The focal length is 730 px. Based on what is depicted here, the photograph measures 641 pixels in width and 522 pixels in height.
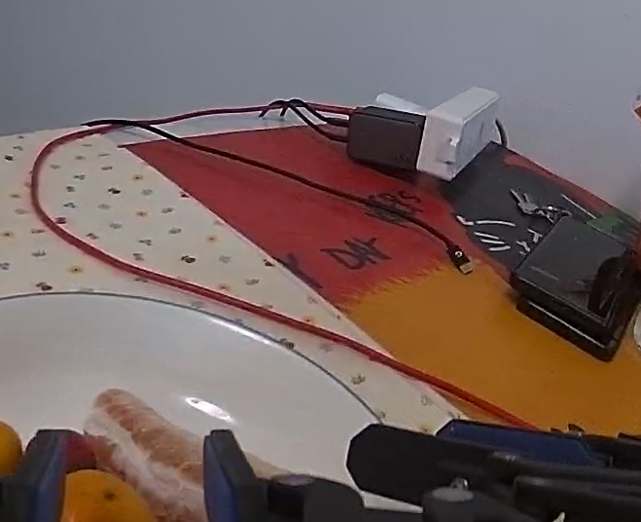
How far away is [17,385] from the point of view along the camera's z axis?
256 mm

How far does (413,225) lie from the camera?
54.5cm

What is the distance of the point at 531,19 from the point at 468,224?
355 millimetres

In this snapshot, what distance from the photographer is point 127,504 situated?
7.87 inches

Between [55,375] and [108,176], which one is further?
[108,176]

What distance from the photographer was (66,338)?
0.27m

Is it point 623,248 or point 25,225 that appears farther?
point 623,248

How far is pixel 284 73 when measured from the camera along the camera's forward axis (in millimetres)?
1057

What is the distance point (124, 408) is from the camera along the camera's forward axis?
0.849 feet

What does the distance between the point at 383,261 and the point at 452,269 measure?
0.185 ft

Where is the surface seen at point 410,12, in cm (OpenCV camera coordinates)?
(12.8, -31.6, 89.6)

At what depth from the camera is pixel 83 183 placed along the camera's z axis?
1.493 ft

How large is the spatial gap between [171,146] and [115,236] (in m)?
0.16

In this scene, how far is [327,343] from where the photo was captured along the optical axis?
14.51 inches

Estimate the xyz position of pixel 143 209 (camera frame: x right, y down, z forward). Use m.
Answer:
(-0.110, -0.032, 0.443)

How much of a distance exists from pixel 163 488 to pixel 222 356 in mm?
71

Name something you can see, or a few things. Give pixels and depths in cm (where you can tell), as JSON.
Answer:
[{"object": "black box", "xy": [571, 283], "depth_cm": 48.7}, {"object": "red cable", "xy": [191, 287]}, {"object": "power strip", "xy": [449, 132], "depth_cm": 57.0}]

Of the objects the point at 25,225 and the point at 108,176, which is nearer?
the point at 25,225
